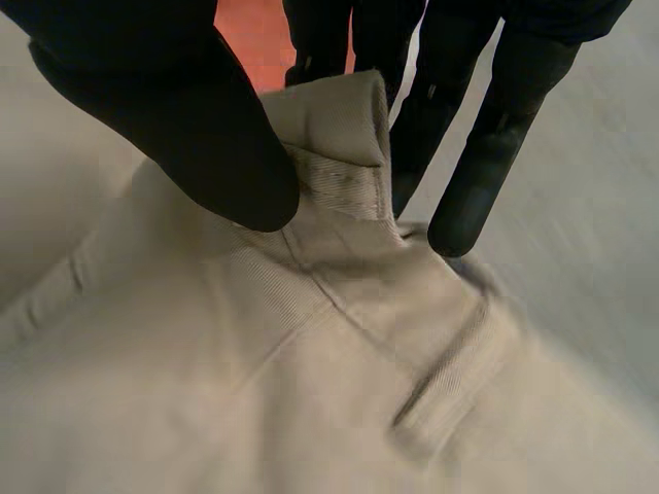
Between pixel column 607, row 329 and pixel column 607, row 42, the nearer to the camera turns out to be pixel column 607, row 329.
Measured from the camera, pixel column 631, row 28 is seventy centimetres away.
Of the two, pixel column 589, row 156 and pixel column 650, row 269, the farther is pixel column 589, row 156.
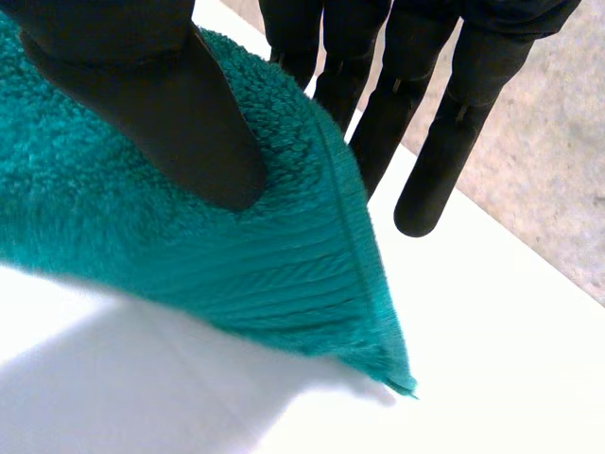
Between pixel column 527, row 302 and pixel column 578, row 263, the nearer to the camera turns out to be pixel column 527, row 302.
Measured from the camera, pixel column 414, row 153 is sixty centimetres away.
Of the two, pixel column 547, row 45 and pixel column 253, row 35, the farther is pixel column 253, row 35.
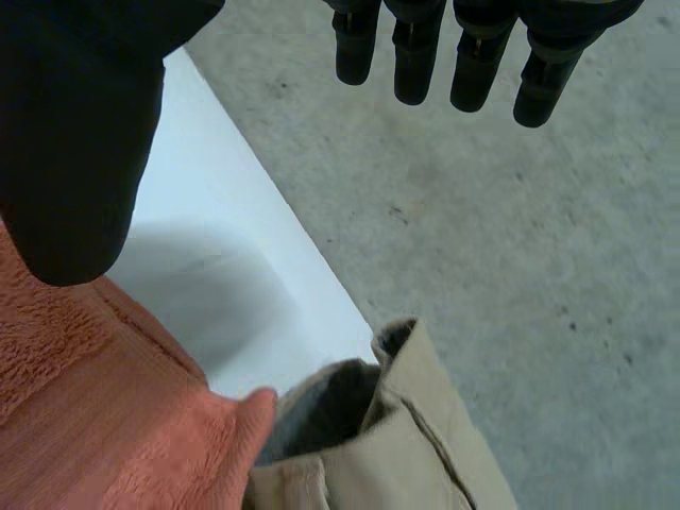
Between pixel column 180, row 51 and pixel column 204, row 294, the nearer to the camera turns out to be pixel column 204, row 294.
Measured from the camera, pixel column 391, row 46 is forty-eight centimetres away.
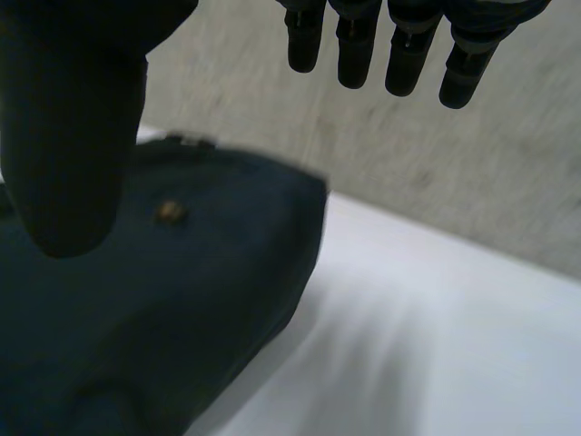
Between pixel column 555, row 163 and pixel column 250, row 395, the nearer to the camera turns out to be pixel column 250, row 395.
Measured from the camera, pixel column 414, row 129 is fifty-six centimetres away.
